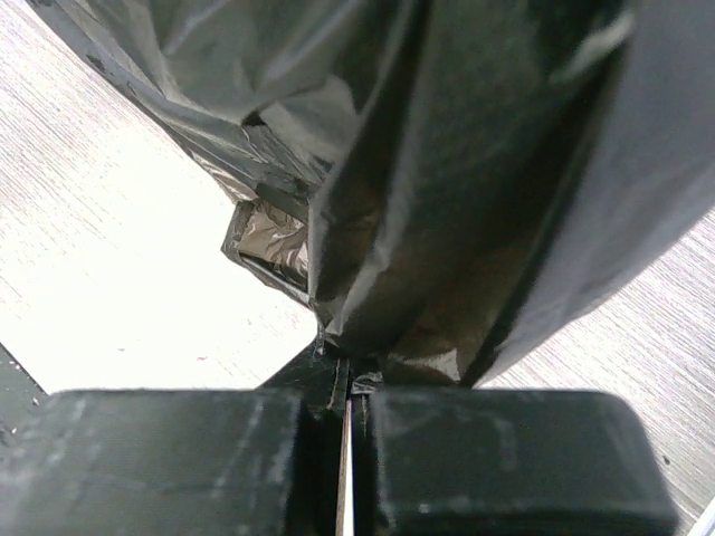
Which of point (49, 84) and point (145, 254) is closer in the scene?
point (145, 254)

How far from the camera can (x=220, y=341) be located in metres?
0.381

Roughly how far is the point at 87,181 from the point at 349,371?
0.427m

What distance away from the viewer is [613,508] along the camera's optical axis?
30mm

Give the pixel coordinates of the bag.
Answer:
(469, 168)

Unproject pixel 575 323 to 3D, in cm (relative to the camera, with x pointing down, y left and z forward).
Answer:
(4.8, -18.6, 37.4)

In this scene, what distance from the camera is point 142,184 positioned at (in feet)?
1.357

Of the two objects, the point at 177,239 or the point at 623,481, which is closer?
the point at 623,481

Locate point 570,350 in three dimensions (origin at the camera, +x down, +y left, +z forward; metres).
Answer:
(0.070, -0.179, 0.370)

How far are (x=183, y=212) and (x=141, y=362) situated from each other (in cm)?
13.9

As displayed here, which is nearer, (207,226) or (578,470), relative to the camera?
(578,470)

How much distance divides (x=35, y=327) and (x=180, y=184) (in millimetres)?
181

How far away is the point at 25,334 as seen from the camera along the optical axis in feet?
1.269

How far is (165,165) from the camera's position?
1.368ft

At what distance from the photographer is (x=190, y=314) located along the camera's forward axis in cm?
38.7

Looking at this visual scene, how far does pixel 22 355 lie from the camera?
1.256ft

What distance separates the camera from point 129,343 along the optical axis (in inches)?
15.08

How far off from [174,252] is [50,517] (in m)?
0.399
